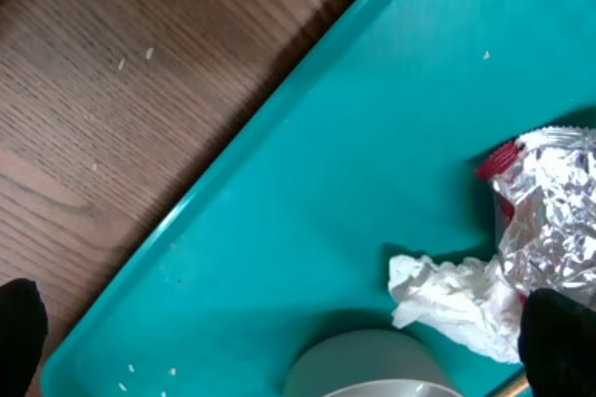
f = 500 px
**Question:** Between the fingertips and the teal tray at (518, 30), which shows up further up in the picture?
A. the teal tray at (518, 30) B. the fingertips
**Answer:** A

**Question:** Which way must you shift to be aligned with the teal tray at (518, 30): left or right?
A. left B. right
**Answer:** B

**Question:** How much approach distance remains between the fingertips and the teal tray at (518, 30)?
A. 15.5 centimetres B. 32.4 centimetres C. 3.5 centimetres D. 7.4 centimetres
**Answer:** A

